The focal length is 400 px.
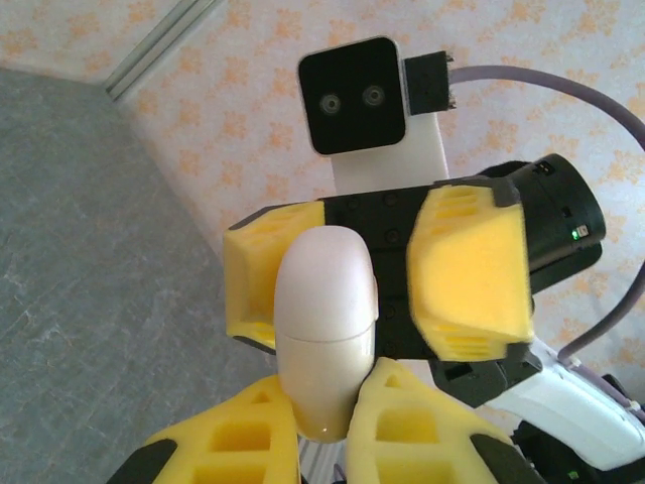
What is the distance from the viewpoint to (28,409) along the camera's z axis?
370mm

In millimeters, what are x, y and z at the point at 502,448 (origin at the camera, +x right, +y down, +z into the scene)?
(28, 31, 60)

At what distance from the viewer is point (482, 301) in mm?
86

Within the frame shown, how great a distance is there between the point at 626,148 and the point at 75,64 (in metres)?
0.896

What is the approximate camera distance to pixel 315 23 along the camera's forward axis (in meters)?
0.666

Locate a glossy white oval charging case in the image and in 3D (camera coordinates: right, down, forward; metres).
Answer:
[325, 323], at (0.001, 0.015, 0.075)

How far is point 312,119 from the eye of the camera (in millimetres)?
169

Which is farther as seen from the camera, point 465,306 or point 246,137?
point 246,137

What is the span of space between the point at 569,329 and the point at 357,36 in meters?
0.616

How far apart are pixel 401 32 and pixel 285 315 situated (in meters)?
0.677

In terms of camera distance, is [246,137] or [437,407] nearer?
[437,407]

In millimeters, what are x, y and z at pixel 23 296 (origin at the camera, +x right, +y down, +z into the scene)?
(-314, 58, 420)

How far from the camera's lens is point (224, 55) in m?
0.717

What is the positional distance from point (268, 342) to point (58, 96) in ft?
2.266

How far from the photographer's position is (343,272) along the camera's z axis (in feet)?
0.252

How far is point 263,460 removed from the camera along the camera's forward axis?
60mm

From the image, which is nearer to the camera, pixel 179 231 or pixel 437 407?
pixel 437 407

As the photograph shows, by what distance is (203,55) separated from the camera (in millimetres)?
727
